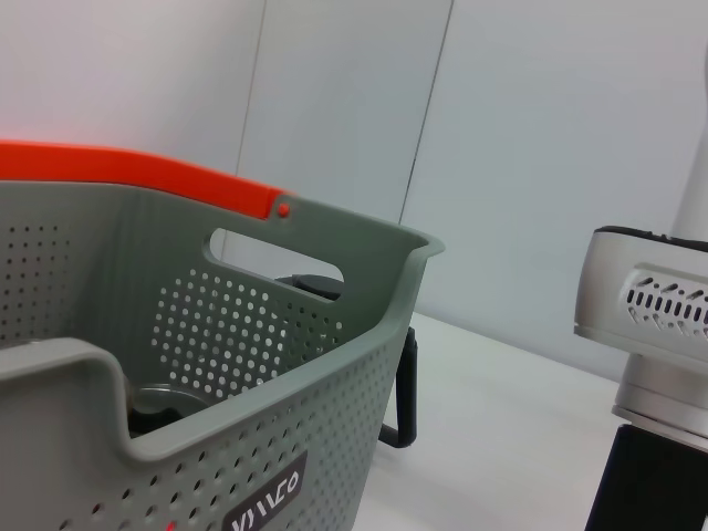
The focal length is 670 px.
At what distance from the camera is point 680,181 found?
30.47 inches

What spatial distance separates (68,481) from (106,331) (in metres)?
0.338

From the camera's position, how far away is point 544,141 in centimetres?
83.7

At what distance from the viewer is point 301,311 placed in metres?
0.452

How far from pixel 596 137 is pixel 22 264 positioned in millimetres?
650

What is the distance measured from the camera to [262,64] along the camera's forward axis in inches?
23.64

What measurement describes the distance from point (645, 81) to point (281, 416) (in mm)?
698

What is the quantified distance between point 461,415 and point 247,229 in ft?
0.938

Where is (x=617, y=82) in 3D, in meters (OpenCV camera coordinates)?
(0.316, -0.218, 0.792)

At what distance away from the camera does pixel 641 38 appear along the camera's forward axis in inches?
30.55

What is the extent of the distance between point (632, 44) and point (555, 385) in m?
0.400

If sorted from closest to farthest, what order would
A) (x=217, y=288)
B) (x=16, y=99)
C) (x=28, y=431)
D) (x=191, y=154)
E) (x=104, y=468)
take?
(x=28, y=431) < (x=104, y=468) < (x=16, y=99) < (x=217, y=288) < (x=191, y=154)

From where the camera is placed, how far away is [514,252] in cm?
86.9

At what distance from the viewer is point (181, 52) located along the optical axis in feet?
1.675

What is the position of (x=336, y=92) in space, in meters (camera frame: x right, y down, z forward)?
(-0.010, -0.191, 0.725)

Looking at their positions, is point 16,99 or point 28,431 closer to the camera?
point 28,431

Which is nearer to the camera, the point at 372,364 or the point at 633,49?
the point at 372,364

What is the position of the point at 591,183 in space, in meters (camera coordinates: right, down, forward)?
(0.295, -0.105, 0.818)

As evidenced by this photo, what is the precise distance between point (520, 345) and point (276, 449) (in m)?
0.673

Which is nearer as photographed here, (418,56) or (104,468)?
(104,468)

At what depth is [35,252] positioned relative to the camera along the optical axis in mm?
431

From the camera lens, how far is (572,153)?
824 mm

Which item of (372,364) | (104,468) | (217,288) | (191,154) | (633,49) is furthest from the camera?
(633,49)
